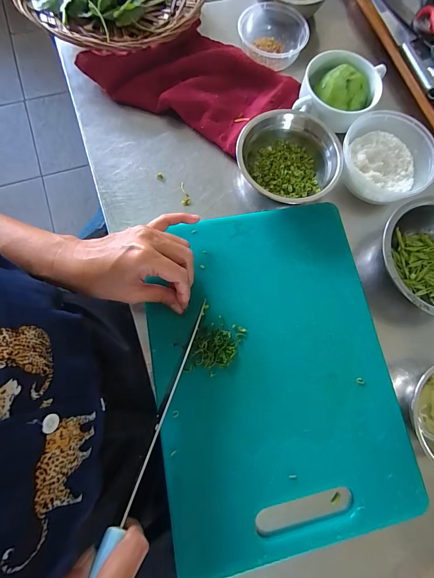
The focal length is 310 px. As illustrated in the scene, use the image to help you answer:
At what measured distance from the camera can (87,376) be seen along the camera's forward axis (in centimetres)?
28.0

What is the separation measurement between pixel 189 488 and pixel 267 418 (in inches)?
3.82

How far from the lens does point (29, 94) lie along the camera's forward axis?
4.555 feet

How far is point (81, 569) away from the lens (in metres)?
0.228

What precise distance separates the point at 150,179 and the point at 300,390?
0.311m

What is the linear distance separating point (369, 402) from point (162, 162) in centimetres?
37.9

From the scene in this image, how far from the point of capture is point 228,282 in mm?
359

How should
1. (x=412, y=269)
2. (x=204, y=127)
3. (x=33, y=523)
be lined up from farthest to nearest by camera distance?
(x=204, y=127), (x=412, y=269), (x=33, y=523)

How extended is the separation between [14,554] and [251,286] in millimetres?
267

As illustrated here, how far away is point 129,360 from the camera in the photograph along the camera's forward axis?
0.401 meters

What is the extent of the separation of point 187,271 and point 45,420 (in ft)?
0.534

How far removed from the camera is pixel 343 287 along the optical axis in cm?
34.6

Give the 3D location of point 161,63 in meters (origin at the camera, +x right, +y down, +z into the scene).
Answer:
(-0.073, -0.306, 0.410)

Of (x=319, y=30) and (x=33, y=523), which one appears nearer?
(x=33, y=523)

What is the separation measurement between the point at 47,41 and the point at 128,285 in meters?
1.759

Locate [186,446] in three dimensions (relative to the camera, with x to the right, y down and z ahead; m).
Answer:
(-0.027, 0.154, 0.323)

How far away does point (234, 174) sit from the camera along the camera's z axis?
396mm

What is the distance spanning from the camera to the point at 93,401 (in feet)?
0.917

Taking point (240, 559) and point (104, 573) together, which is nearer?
point (104, 573)

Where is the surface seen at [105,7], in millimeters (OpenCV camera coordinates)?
(-153, -393, 426)

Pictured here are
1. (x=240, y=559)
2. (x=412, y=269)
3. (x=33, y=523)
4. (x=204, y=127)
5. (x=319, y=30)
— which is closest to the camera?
(x=33, y=523)

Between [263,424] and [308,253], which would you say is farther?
[308,253]

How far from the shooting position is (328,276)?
35.1 centimetres
